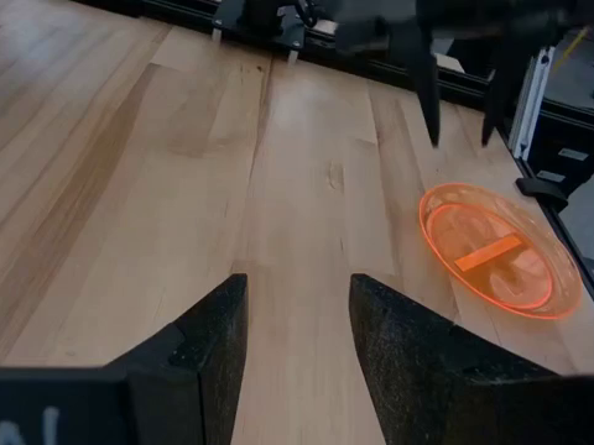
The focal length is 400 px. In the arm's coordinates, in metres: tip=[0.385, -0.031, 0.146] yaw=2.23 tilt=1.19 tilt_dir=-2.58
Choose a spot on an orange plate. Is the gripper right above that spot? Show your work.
Orange plate: pixel (504, 255)
Going straight down, the gripper lands: below the picture
Offset right in the picture ~ 0.251 m
Offset up in the picture ~ 0.194 m
Picture right, in the arm's axes = (cos(yaw), sin(yaw)) = (cos(2.23), sin(2.23)) = (-0.612, 0.790)
Picture up, in the arm's axes = (-sin(yaw), cos(yaw)) = (-0.790, -0.612)
Move = offset right * picture right + offset up * picture up = 0.251 * (-0.612, 0.790) + 0.194 * (-0.790, -0.612) = (-0.307, 0.080) m
Goal = tip + move = (0.385, -0.031) + (-0.307, 0.080) = (0.078, 0.049) m
Length of the move = sqrt((-0.307)**2 + 0.080**2) = 0.317 m
Lined up (within 0.02 m)? 0.317 >= 0.02, so no
